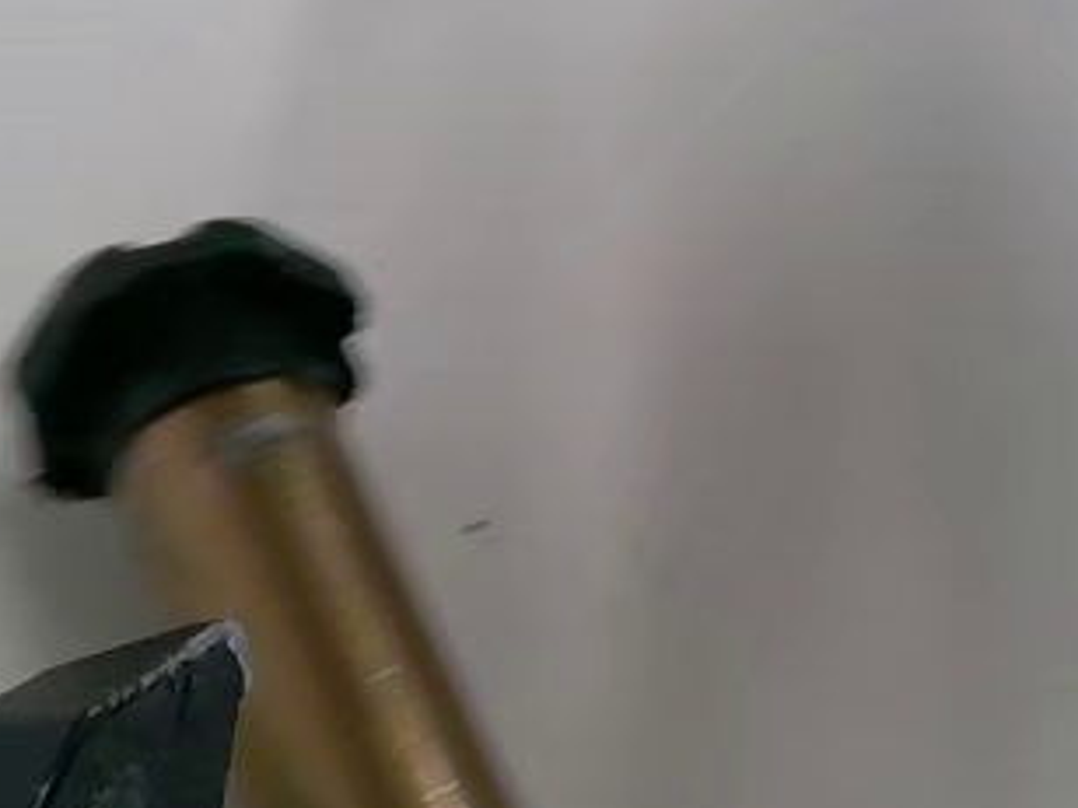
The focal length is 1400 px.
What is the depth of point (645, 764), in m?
0.177
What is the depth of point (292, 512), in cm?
15.9
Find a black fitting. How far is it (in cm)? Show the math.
Position in the image: (152, 330)
Opposite edges: (24, 402), (344, 278)
Apparent span = √((344 - 24)² + (402 - 278)²) = 343 px
True span ≈ 4.0 cm
Distance = focal length × true span / apparent span = 1400 × 4.0 / 343 = 16.3 cm
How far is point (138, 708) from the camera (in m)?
0.081
